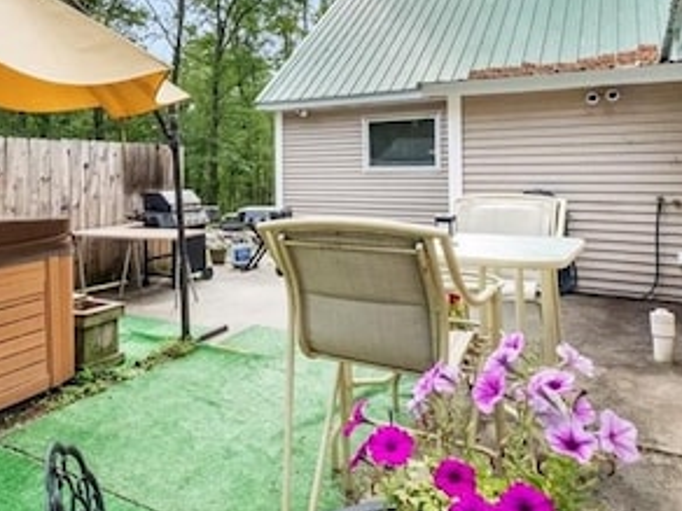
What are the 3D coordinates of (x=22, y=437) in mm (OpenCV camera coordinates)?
(-1625, 927, 2933)

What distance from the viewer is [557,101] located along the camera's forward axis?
707cm

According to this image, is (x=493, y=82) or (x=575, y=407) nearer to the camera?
(x=575, y=407)

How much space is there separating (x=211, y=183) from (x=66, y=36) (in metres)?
14.1

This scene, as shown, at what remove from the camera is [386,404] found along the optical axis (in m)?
3.63

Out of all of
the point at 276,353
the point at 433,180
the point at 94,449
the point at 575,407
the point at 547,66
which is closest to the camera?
the point at 575,407

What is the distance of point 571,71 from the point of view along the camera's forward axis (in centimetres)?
660

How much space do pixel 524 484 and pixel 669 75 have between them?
6.42 m

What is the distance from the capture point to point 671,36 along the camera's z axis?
594cm

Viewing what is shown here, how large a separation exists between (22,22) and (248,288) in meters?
5.16

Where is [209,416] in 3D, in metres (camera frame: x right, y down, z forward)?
(-0.75, 0.87, 3.39)

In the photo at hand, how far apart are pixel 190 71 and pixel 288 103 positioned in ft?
27.6

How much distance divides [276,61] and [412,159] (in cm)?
983

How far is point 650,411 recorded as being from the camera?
151 inches

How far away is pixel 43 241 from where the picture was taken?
331 cm

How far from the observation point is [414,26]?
9283mm

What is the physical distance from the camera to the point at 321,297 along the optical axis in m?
2.17

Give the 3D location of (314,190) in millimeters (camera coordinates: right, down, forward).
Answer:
(-481, -1010, 9217)

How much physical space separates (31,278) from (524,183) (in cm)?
557

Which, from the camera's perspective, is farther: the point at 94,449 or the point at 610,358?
the point at 610,358

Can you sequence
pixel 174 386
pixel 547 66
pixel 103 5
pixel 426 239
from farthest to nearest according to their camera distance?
1. pixel 103 5
2. pixel 547 66
3. pixel 174 386
4. pixel 426 239

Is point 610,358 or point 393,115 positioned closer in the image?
point 610,358

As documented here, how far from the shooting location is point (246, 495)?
8.63 ft
